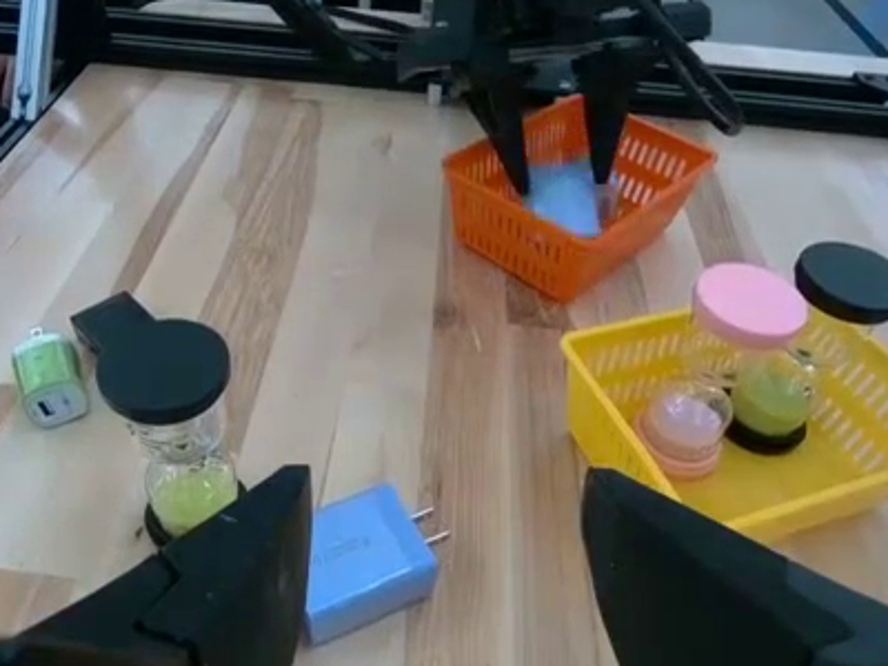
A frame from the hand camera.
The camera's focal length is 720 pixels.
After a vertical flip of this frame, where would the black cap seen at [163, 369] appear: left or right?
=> Left.
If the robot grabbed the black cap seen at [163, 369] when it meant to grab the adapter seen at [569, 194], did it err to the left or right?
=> Left.
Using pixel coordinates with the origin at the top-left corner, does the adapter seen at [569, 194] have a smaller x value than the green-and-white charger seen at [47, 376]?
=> No.
